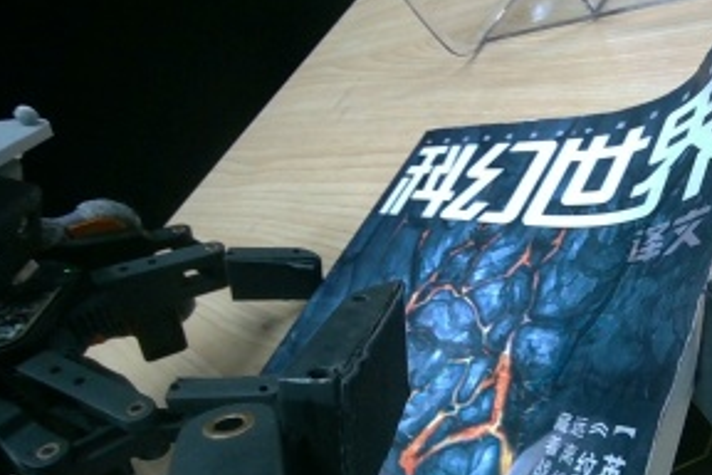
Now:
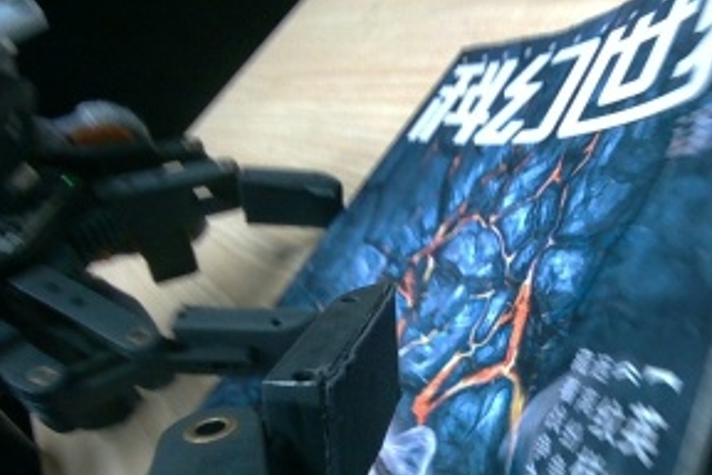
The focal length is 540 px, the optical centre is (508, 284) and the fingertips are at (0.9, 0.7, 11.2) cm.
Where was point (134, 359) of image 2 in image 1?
[131, 431]
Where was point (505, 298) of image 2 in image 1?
[485, 365]
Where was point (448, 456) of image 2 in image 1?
out of view
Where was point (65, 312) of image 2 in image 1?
[67, 392]
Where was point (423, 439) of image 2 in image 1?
out of view
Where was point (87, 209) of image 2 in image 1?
[86, 296]
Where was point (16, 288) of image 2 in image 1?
[21, 373]
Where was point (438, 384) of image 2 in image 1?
[424, 440]
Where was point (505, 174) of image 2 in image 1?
[473, 249]
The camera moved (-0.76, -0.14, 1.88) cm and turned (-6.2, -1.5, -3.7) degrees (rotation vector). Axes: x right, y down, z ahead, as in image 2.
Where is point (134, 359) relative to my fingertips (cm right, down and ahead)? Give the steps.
Match in image 1: (131, 431)
Lens distortion: small
Corrected for the turn = (131, 431) rotated by (6.2, 1.5, 3.7) degrees = (153, 345)
Parallax in x = 153 - 134 = 19 px
Pixels from centre = 153 - 508 = -355 px
Depth = (focal length * move right - pixels from centre * move ahead) / parallax = (540 * (-0.76) - (-355) * 1.88) / 19 = (-410.4 - (-667.4)) / 19 = 257 / 19 = 13.5 cm
Right of the camera = (x - centre x) * depth / focal length = (134 - 508) * 13.5 / 540 = -9.3 cm
Down from the camera = (y - centre y) * depth / focal length = (359 - 284) * 13.5 / 540 = 1.9 cm
Offset = (right, down, depth) - fingertips = (-9.3, 1.9, 13.5) - (0.9, 0.7, 11.2) = (-10.2, 1.2, 2.3) cm
Between the fingers? no
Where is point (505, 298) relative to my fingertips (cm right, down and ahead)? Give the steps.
Match in image 1: (485, 365)
Lens distortion: small
Corrected for the turn = (485, 365) rotated by (6.2, 1.5, 3.7) degrees = (496, 305)
Parallax in x = 496 - 505 = -9 px, too small to triangulate
Estimated depth ~ 13.9 cm
Right of the camera = (x - centre x) * depth / focal length = (505 - 508) * 13.9 / 540 = -0.1 cm
Down from the camera = (y - centre y) * depth / focal length = (298 - 284) * 13.9 / 540 = 0.4 cm
Offset = (right, down, depth) - fingertips = (-0.1, 0.4, 13.9) - (0.9, 0.7, 11.2) = (-1.0, -0.3, 2.7) cm
Between the fingers? no
